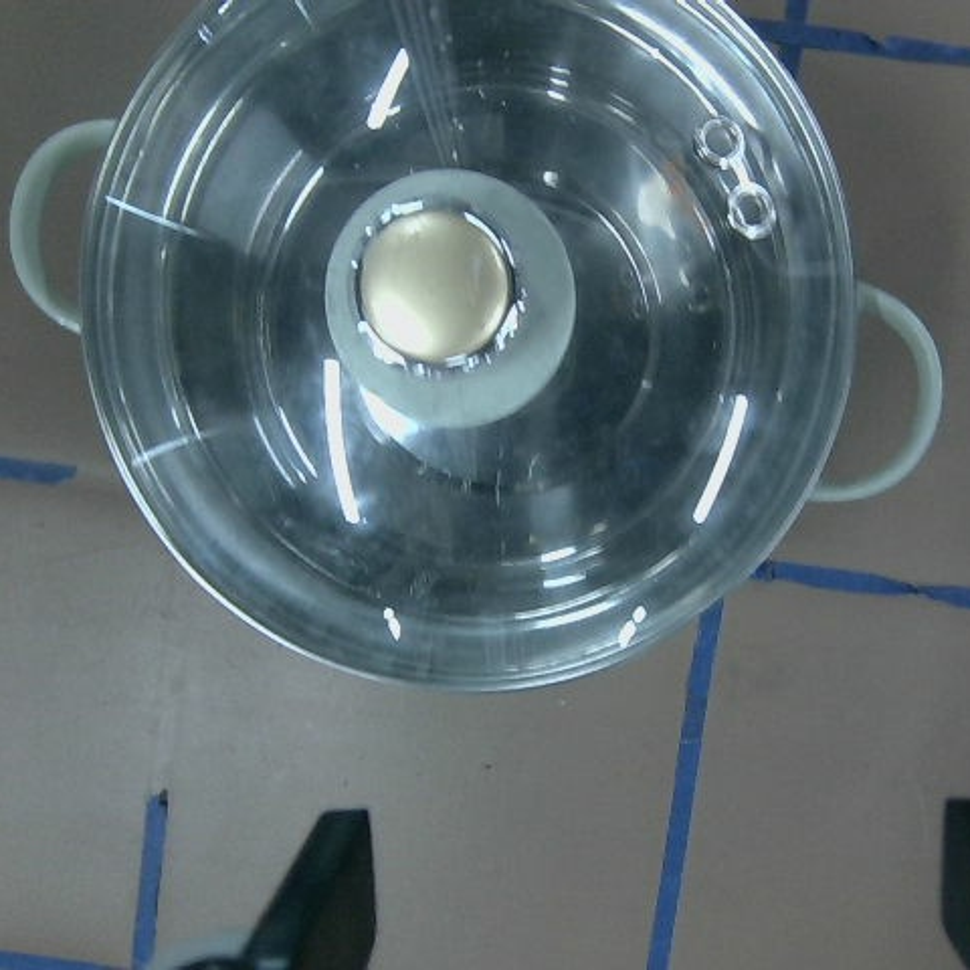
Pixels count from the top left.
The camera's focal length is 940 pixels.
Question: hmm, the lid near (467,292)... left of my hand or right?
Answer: left

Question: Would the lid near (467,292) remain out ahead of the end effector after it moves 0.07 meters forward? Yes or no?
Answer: yes

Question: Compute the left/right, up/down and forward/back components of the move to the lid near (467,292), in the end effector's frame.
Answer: left by 0.041 meters, up by 0.097 meters, forward by 0.086 meters

